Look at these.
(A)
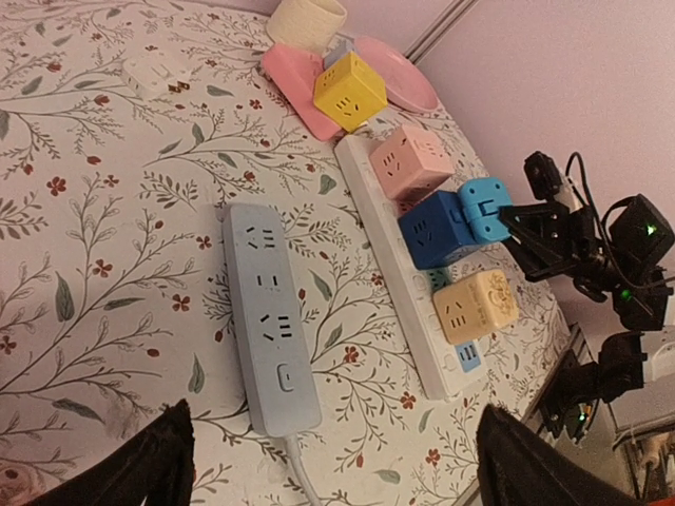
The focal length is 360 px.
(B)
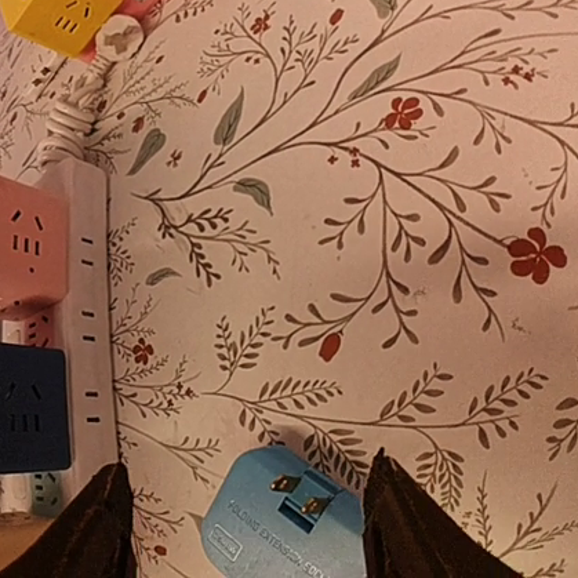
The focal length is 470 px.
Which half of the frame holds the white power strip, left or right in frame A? right
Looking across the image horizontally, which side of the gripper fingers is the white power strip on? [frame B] left
